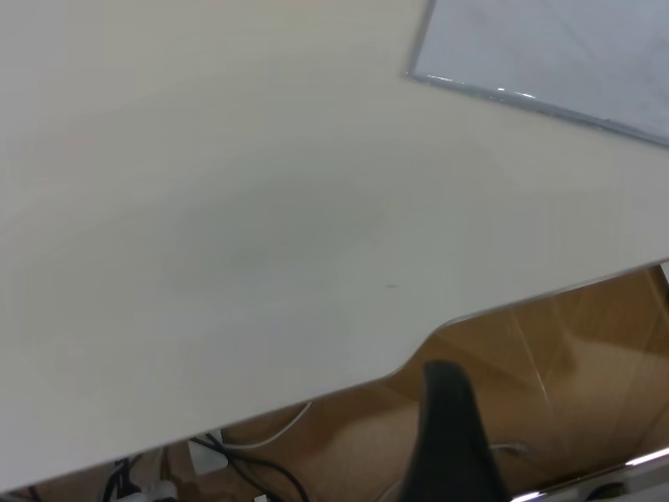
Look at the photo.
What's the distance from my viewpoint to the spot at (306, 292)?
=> approximately 18.0 inches
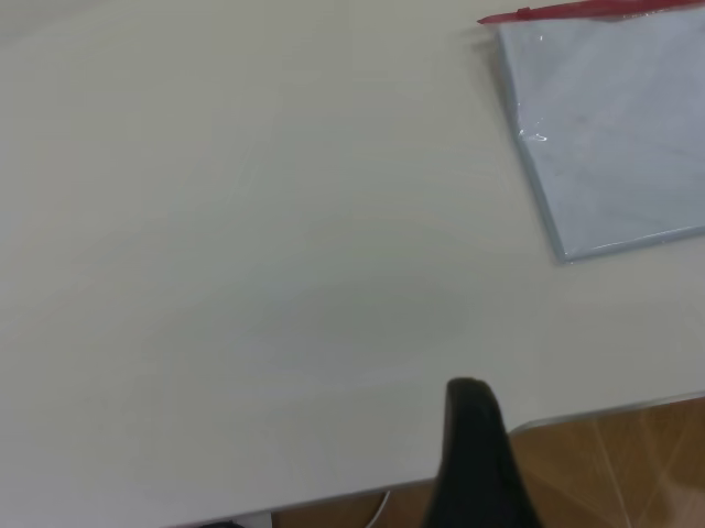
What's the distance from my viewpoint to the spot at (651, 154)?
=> approximately 21.2 inches
